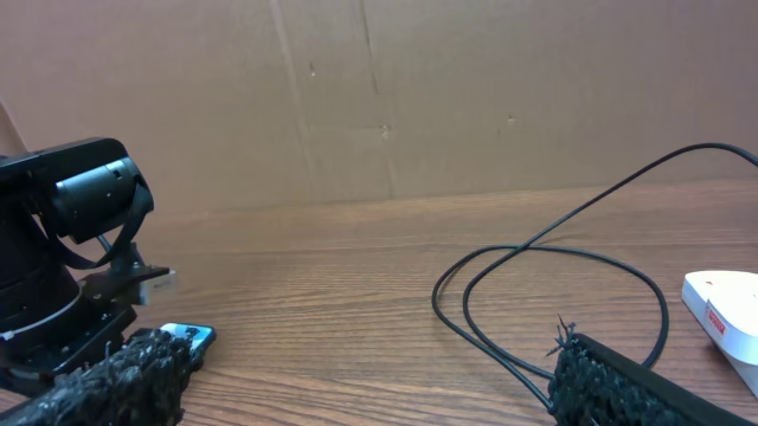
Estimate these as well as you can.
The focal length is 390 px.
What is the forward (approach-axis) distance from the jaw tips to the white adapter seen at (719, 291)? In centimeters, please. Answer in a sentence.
The remaining forward travel before the fingers are even with the white adapter seen at (719, 291) is 17 cm.
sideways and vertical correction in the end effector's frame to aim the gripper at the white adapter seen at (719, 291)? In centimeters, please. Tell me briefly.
Move the gripper 26 cm right and 11 cm down.
